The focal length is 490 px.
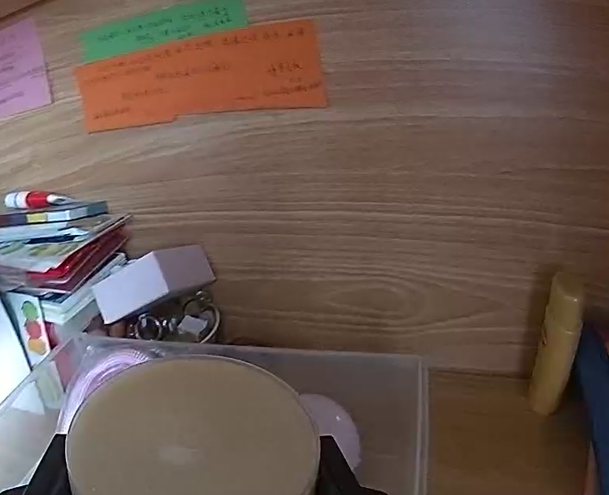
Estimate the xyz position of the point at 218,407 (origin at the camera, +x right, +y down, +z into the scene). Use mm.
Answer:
(-18, 34, 98)

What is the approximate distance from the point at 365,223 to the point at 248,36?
161 mm

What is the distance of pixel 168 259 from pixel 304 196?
113 millimetres

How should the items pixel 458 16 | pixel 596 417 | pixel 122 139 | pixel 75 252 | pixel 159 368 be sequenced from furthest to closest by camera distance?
pixel 122 139 > pixel 75 252 > pixel 458 16 > pixel 596 417 > pixel 159 368

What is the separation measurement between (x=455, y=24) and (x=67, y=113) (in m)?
0.33

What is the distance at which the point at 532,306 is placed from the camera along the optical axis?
35.3 cm

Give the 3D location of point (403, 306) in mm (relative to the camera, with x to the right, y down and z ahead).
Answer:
(80, 44, 382)

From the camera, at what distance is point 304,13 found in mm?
315

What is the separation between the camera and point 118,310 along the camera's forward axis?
35.8 cm

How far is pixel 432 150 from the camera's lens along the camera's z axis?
33.3 centimetres

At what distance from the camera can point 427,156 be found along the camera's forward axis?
33.6cm

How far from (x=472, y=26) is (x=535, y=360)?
23.9 centimetres

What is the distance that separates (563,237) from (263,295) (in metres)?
0.25

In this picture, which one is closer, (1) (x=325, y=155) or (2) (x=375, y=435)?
(2) (x=375, y=435)

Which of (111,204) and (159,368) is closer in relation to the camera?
(159,368)

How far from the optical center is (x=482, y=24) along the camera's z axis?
289 mm

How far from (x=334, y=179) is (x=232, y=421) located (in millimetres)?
281

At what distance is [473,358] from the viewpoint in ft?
1.25

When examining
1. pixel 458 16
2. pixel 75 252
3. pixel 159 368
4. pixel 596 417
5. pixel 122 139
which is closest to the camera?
pixel 159 368

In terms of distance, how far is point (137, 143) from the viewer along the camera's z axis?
15.18 inches

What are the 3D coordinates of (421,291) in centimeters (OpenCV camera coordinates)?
(9.2, 3.1, 37.4)

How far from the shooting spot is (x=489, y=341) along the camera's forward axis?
1.224 feet

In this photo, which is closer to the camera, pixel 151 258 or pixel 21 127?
pixel 151 258
